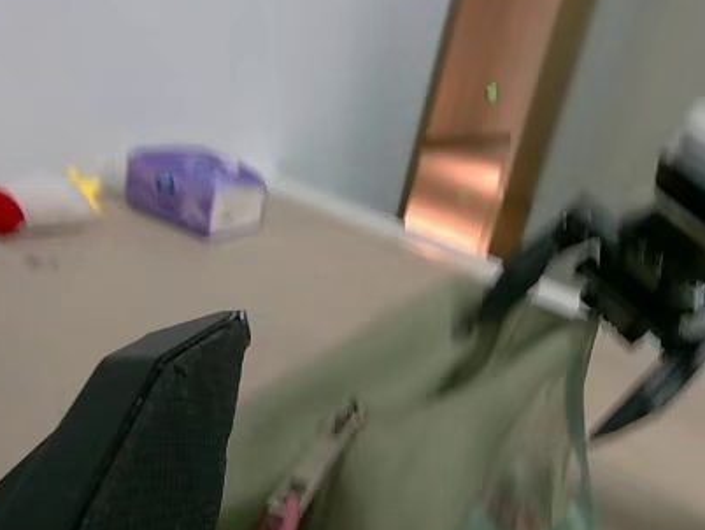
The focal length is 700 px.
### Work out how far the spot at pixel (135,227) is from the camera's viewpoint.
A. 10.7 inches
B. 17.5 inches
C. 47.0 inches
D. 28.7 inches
D

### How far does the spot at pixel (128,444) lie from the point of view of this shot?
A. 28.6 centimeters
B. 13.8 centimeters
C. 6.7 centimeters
C

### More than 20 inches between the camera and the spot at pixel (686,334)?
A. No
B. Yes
A

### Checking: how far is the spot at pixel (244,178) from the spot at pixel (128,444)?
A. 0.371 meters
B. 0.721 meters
B

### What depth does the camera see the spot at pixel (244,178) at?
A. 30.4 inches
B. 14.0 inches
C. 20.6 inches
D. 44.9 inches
A

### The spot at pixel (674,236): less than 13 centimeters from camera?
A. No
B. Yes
A

